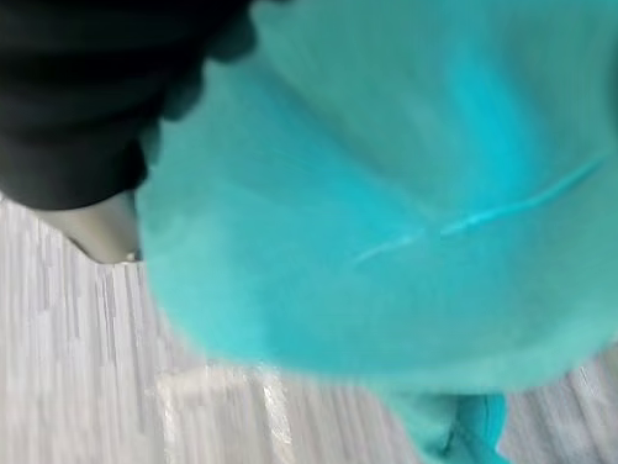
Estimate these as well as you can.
Depth estimate for point (212, 43), please. Give it in centimetres. Leave out the unit.

7.4

From the camera's point of view, is point (40, 78) more than 3 centimeters away? (yes/no)

yes

depth of point (480, 21)
Give it in centimetres. Leave out the unit.

6.9

Which one is farther, camera-wise: point (149, 420) or point (228, 89)?

point (149, 420)

